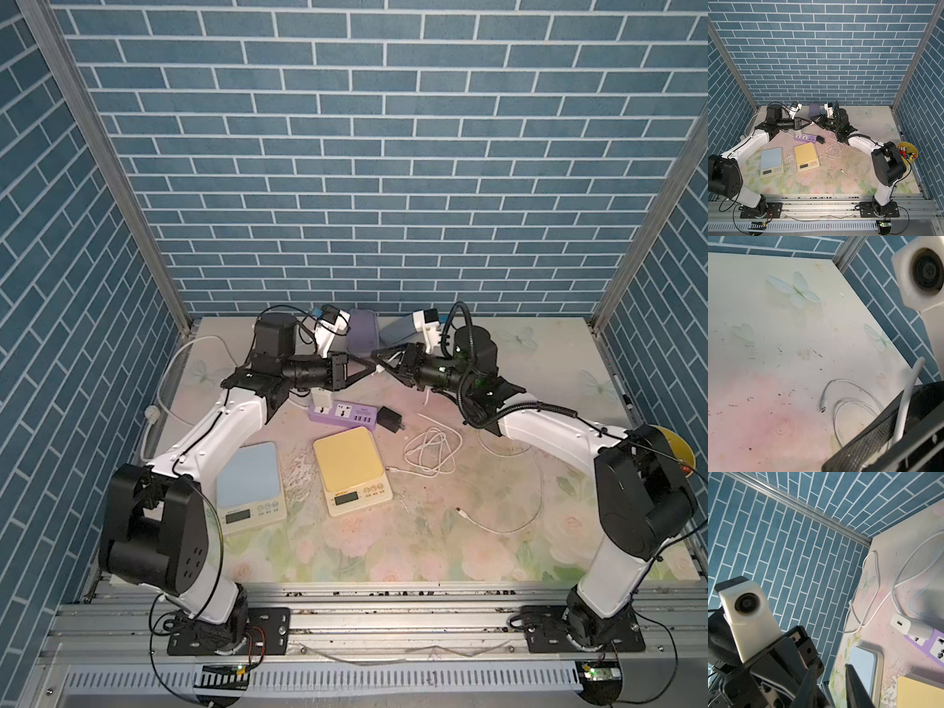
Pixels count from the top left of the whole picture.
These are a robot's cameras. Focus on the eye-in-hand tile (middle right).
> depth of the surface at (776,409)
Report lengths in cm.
40.4 cm
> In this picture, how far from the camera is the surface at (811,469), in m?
0.374 m
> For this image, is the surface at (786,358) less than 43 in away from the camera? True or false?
true
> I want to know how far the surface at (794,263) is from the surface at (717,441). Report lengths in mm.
418 mm
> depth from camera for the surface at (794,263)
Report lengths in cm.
64.6 cm
